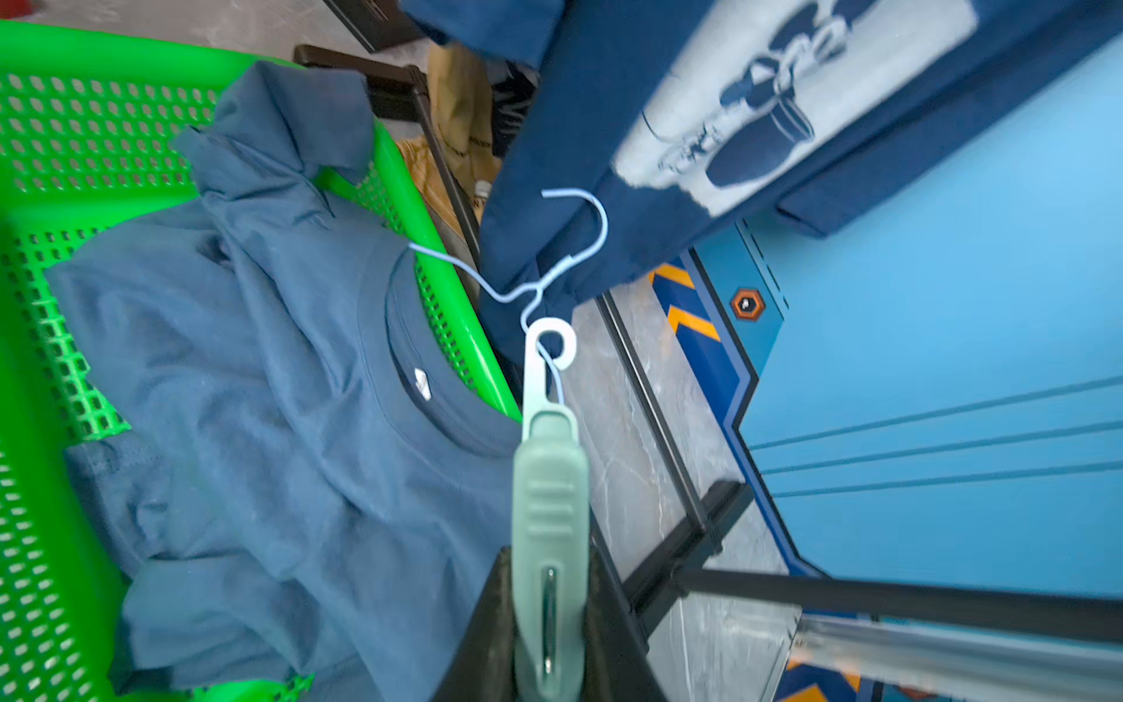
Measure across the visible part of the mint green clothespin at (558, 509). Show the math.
Actual size: about 1.4 cm
Edge pixels: (513, 509), (589, 510)
Size in the image = sqrt((589 - 513)^2 + (510 - 509)^2) = 76 px
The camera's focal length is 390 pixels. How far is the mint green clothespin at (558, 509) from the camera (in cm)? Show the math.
Depth = focal length * actual size / size in the image = 390 * 1.4 / 76 = 7.2 cm
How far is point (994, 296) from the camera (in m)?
0.386
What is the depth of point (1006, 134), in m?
0.355
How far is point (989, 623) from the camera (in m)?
0.235
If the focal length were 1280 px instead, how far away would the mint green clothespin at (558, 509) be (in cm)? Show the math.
Depth = focal length * actual size / size in the image = 1280 * 1.4 / 76 = 23.6 cm
